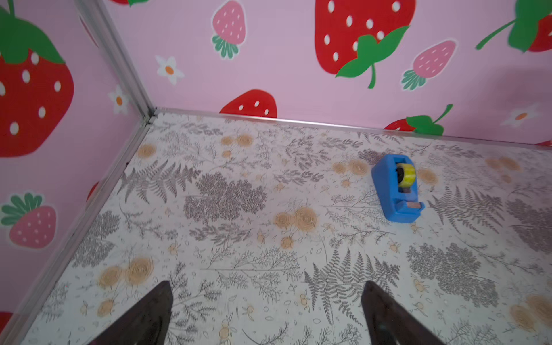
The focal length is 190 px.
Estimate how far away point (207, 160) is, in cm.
41.2
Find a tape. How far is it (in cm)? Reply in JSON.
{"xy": [406, 174], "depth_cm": 33.2}
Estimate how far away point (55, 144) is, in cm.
35.4
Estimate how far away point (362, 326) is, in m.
0.262
